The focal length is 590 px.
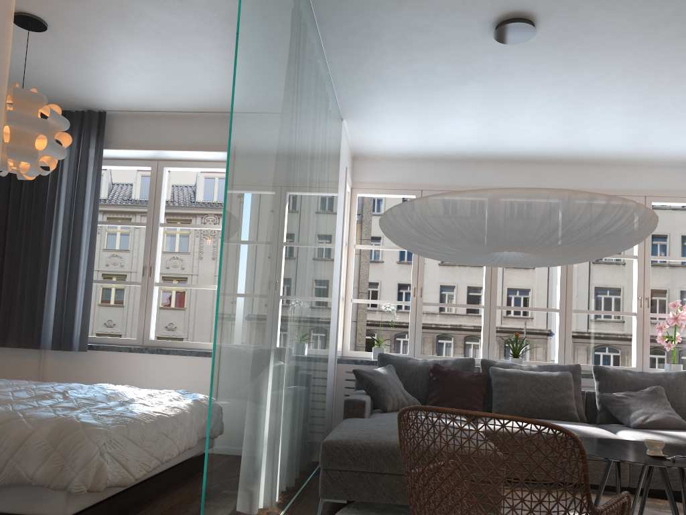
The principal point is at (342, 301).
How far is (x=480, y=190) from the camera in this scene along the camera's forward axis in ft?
8.77

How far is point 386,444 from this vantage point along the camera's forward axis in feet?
10.3

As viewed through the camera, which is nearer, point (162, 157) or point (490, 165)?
point (162, 157)

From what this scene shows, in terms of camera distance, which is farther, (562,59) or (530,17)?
(562,59)

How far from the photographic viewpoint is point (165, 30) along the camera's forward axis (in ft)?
12.0

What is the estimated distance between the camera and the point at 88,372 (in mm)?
4951

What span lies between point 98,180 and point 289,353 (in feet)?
9.25

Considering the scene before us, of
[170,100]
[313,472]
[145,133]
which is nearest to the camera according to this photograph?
[313,472]

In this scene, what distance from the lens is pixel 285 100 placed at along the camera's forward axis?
109 inches

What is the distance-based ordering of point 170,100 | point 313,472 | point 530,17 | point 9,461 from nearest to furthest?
point 9,461, point 530,17, point 313,472, point 170,100

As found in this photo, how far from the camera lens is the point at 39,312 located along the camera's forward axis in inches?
191

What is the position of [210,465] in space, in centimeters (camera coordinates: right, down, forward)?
(-43, 53, 192)

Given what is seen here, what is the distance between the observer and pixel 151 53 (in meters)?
3.96

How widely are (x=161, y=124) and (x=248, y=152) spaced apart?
327 cm

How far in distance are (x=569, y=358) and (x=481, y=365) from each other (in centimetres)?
104

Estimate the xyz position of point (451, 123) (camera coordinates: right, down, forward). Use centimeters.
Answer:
(89, -147, 487)

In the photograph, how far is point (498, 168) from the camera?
5.69 metres

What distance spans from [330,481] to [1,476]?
1.53 metres

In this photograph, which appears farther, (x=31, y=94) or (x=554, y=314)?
(x=554, y=314)

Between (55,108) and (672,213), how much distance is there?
181 feet

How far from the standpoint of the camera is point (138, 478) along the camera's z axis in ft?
8.97

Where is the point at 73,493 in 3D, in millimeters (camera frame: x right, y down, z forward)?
(-1067, 755, 2344)

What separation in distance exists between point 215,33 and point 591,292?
176 ft
